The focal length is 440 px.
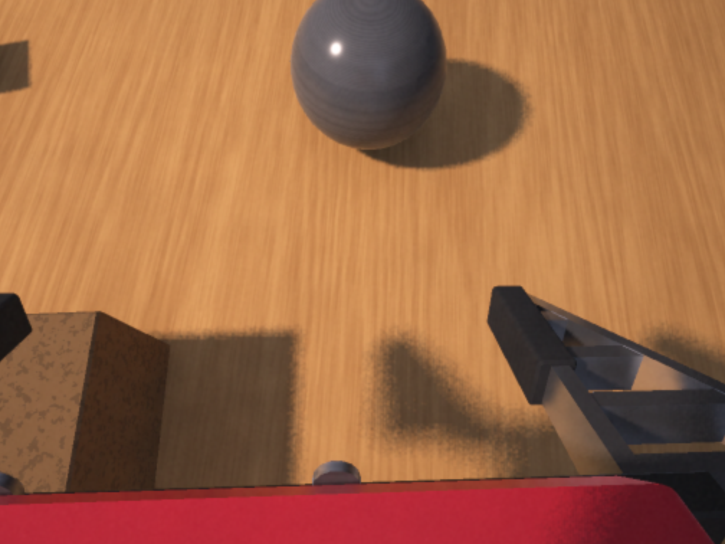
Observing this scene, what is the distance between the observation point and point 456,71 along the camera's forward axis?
9.21 inches

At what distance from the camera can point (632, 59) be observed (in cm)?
23.8

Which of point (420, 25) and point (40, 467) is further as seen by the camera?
point (420, 25)

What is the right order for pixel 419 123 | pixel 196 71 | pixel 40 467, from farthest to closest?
pixel 196 71 → pixel 419 123 → pixel 40 467

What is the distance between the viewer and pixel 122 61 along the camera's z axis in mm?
234

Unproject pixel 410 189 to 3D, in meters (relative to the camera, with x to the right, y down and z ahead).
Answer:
(0.023, -0.039, 0.208)

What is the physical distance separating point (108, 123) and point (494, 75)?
7.83 inches

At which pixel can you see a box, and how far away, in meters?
[81,405], 0.121 meters

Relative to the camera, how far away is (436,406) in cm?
17.4

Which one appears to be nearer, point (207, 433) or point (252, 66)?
point (207, 433)

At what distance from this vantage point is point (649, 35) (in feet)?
0.803

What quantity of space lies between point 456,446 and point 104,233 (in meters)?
0.176

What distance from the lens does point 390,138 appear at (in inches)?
7.30

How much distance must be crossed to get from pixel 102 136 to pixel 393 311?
166 millimetres

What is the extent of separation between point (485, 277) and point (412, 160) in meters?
0.067

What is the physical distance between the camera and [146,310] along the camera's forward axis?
7.34 inches

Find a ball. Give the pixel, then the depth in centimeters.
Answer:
(368, 66), 16.0 centimeters

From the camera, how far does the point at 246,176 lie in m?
0.210

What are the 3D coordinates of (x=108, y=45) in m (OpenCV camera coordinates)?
(-0.137, -0.122, 0.237)
